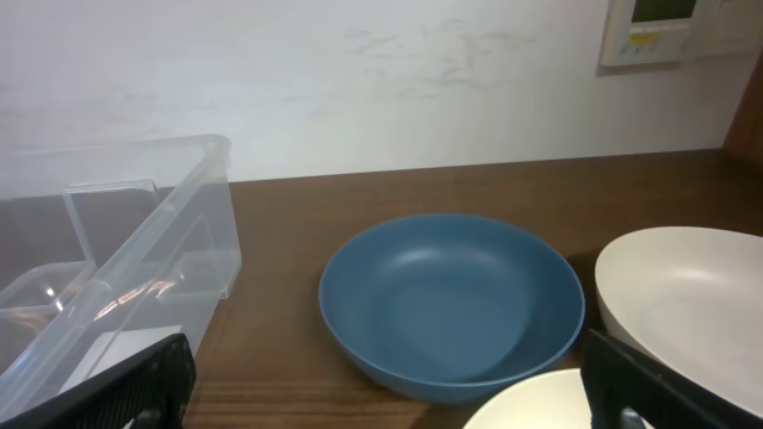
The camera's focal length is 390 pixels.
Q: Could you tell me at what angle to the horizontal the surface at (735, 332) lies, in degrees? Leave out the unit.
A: 2
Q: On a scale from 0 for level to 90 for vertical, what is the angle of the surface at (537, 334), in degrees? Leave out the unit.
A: 46
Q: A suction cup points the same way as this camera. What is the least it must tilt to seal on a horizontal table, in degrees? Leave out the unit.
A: 61
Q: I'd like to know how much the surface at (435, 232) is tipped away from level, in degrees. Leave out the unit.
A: 64
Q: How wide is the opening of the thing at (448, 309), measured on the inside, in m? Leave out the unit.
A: 0.191
